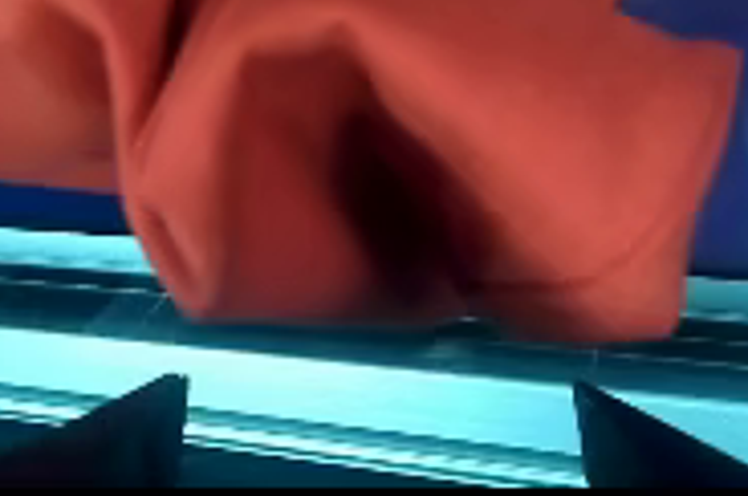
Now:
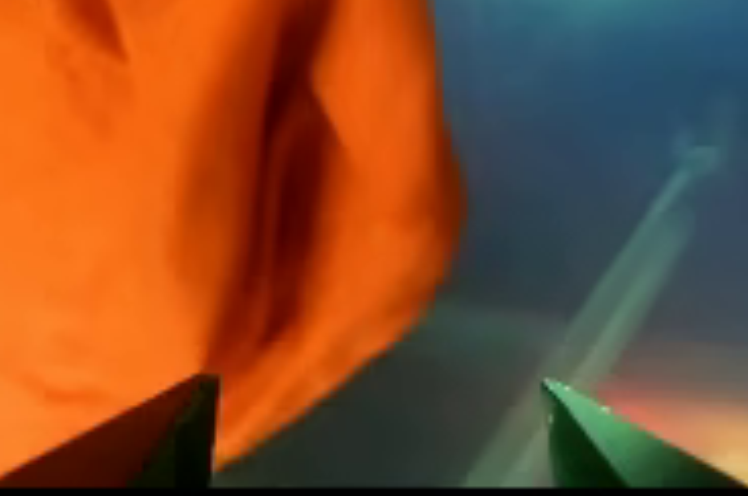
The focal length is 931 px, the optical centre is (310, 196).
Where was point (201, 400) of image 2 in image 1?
on the gripper
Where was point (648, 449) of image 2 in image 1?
on the gripper
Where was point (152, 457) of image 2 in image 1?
on the gripper
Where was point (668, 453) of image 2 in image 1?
on the gripper
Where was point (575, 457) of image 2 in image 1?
on the gripper
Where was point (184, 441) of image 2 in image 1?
on the gripper
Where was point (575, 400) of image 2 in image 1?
on the gripper
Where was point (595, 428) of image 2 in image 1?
on the gripper
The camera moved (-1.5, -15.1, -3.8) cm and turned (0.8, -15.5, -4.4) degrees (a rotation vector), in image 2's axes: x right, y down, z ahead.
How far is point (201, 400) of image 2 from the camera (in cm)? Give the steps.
Same point in image 1: it moves with the camera, so can't triangulate
Depth ~ 15.3 cm
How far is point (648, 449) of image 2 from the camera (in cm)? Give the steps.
Same point in image 1: it moves with the camera, so can't triangulate
Depth ~ 13.0 cm
